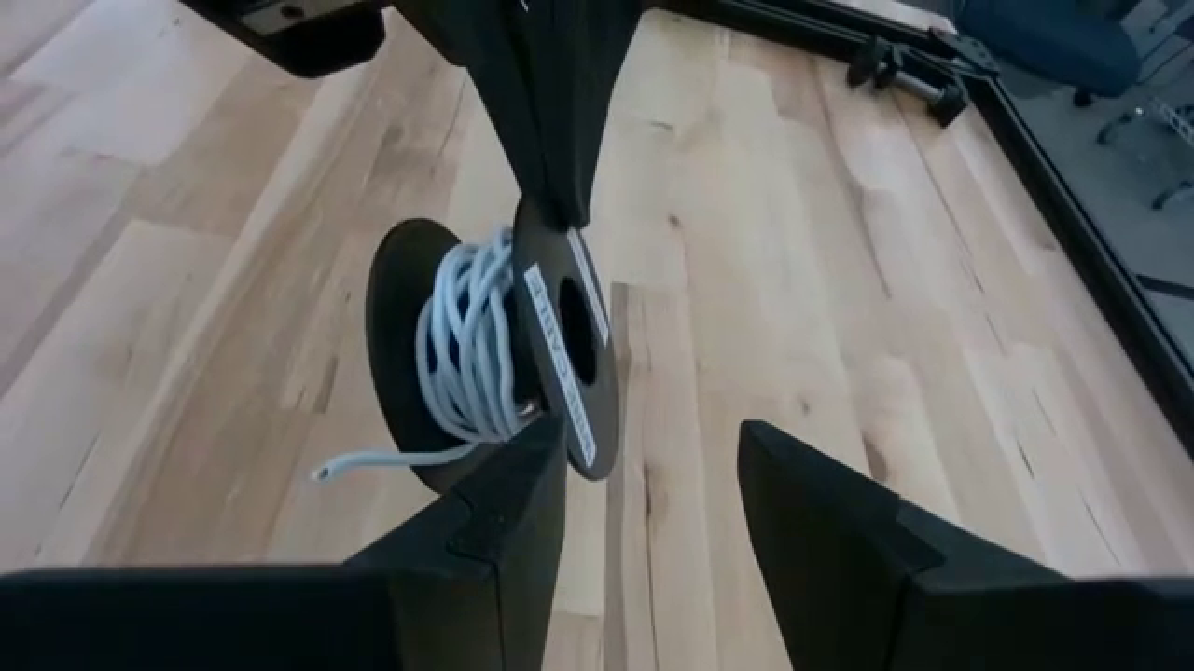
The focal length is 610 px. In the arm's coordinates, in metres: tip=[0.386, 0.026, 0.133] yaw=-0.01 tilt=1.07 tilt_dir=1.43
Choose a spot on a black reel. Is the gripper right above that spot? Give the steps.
Black reel: pixel (558, 355)
Spot straight below the gripper: (541, 634)
Error right in the image ~ -0.018 m (measured parallel to the ground, though from here the point appears right of the landing spot)
Error up in the image ~ 0.022 m
Image right, in the arm's axes = (cos(yaw), sin(yaw)) = (cos(-0.01), sin(-0.01)) = (1.000, -0.010)
Image up, in the arm's axes = (-sin(yaw), cos(yaw)) = (0.010, 1.000)
Move = error right * image right + error up * image up = -0.018 * (1.000, -0.010) + 0.022 * (0.010, 1.000) = (-0.018, 0.022) m
New position = tip + move = (0.386, 0.026) + (-0.018, 0.022) = (0.368, 0.048) m
Distance to move = sqrt((-0.018)**2 + 0.022**2) = 0.028 m
Lined up (within 0.02 m)? 0.028 >= 0.02, so no
